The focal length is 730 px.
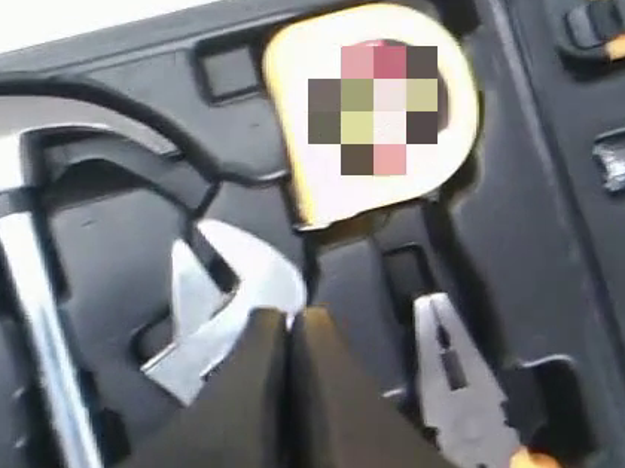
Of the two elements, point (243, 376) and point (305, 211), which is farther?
point (305, 211)

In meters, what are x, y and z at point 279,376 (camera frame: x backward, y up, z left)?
(-0.095, -0.018, 0.004)

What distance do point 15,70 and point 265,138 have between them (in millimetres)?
74

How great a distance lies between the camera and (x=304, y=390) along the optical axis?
94 millimetres

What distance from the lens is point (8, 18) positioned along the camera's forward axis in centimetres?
22.0

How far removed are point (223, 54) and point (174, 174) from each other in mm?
39

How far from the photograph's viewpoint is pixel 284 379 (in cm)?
9.8

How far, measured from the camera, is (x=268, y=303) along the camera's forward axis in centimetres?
21.6

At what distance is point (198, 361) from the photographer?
8.44 inches

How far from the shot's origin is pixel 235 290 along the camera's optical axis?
0.215 m

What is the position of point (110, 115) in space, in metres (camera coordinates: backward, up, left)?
(-0.207, 0.034, 0.058)

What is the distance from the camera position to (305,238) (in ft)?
0.722

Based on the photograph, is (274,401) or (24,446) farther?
(24,446)

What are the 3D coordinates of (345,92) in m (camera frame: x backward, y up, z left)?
(-0.214, 0.041, -0.010)

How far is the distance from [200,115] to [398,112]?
0.191 ft

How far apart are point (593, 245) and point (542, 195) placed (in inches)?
0.90

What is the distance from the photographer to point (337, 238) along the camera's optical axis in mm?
221

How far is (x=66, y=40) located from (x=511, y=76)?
0.133m

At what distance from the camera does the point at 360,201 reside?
217mm

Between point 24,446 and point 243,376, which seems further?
point 24,446
